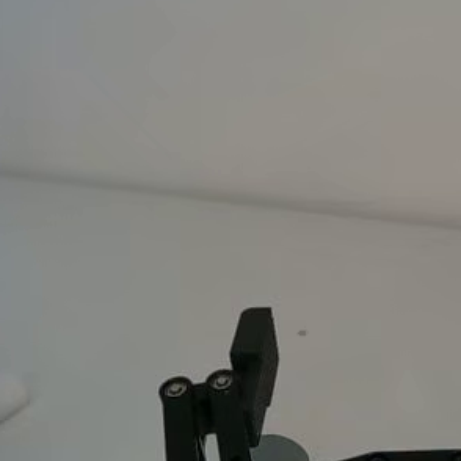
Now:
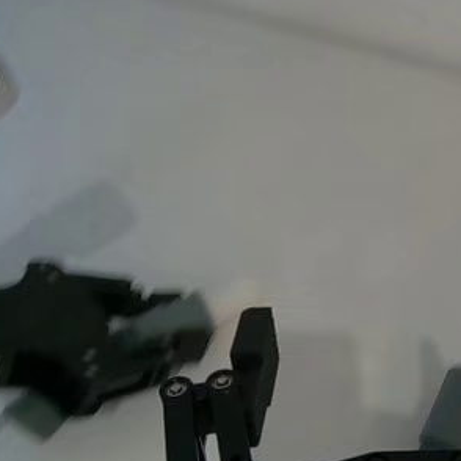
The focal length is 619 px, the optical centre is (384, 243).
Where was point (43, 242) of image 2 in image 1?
out of view
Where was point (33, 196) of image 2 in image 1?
out of view
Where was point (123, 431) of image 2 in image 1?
out of view
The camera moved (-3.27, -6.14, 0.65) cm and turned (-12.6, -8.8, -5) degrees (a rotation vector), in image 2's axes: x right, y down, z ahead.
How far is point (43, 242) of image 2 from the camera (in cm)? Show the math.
Same point in image 1: out of view, so can't triangulate
Depth ~ 41.7 cm
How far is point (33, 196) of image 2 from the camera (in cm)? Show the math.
Same point in image 1: out of view, so can't triangulate
Depth ~ 44.8 cm
